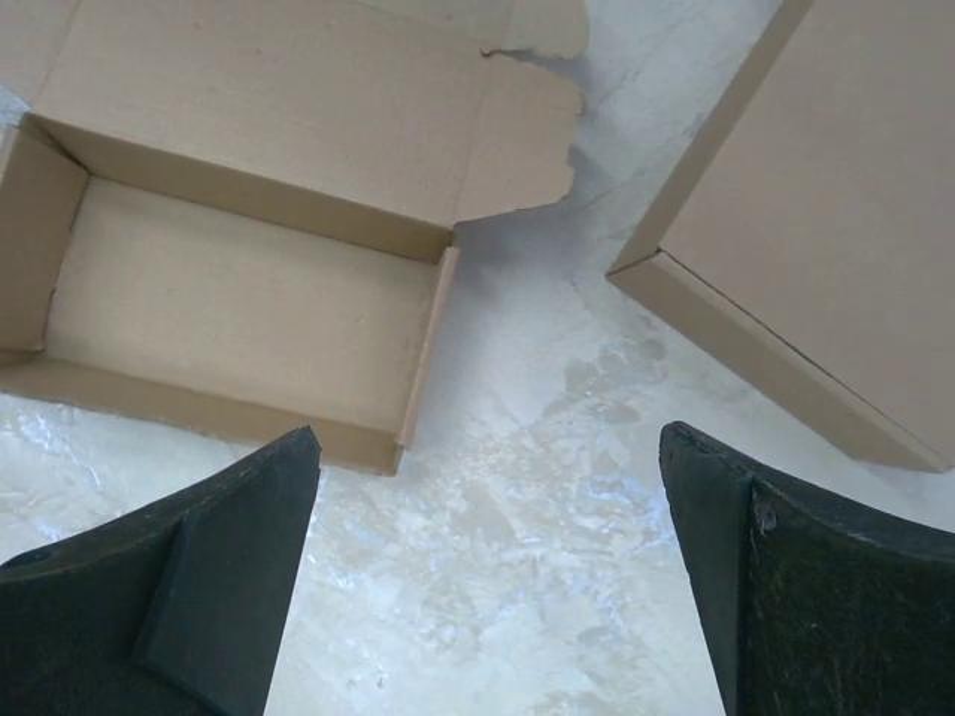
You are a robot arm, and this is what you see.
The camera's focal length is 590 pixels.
Q: Is the fingertip distance to the box at <794, 245> shorter than 30 centimetres? Write 1 for yes and 0 for no.
A: 1
